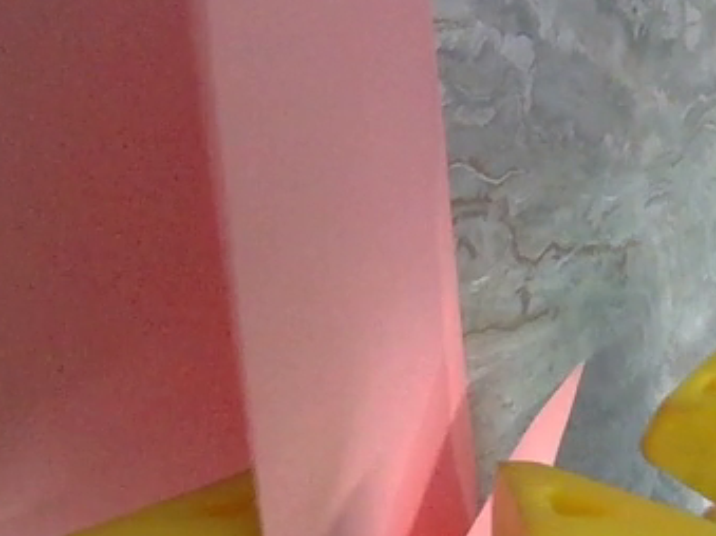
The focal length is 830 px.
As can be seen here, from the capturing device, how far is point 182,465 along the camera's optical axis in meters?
0.12

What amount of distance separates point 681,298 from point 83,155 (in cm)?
22.7

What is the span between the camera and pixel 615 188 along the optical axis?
21.7 centimetres

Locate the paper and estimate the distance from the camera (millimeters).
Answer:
(121, 112), 99 millimeters

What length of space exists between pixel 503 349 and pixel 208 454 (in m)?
0.09

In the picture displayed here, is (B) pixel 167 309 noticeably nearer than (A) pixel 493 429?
Yes

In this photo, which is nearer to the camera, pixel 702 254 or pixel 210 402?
pixel 210 402

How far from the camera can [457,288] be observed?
17.1 centimetres

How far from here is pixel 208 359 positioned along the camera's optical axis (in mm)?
116

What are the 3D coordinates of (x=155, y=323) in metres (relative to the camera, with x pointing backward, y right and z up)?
(-0.110, -0.027, -0.007)

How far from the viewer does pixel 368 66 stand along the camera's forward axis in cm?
13.0

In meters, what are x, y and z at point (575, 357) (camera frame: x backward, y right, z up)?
(-0.223, 0.058, -0.024)

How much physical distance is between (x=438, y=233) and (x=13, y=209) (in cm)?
8.6

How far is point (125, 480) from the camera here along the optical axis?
114mm

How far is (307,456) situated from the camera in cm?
9.5

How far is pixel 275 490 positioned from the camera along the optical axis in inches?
3.27

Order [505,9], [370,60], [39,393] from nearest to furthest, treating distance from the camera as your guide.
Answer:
[39,393], [370,60], [505,9]
